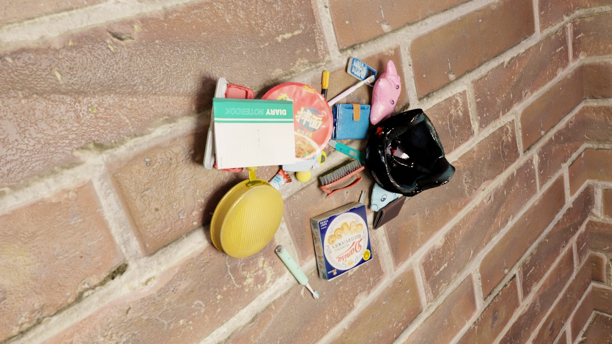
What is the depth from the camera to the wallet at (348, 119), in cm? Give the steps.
Edge pixels: (333, 121), (369, 121)
Real span parallel to the image plane ≈ 10.3 cm
Span in the image = 369 - 333 = 36 px
Focal length ≈ 440 px
Depth = focal length * real span / span in the image = 440 * 10.3 / 36 = 125.9 cm
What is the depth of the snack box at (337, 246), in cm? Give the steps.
Edge pixels: (337, 208), (347, 271)
Real span parallel to the image plane ≈ 18.8 cm
Span in the image = sqrt((347 - 337)^2 + (271 - 208)^2) = 64 px
Depth = focal length * real span / span in the image = 440 * 18.8 / 64 = 129.2 cm
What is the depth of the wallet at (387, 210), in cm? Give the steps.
Edge pixels: (373, 222), (405, 200)
Real span parallel to the image plane ≈ 12.5 cm
Span in the image = sqrt((405 - 373)^2 + (222 - 200)^2) = 39 px
Depth = focal length * real span / span in the image = 440 * 12.5 / 39 = 141.0 cm
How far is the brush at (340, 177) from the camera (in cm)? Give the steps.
Edge pixels: (320, 188), (364, 166)
Real span parallel to the image plane ≈ 14.0 cm
Span in the image = sqrt((364 - 320)^2 + (188 - 166)^2) = 49 px
Depth = focal length * real span / span in the image = 440 * 14.0 / 49 = 125.7 cm
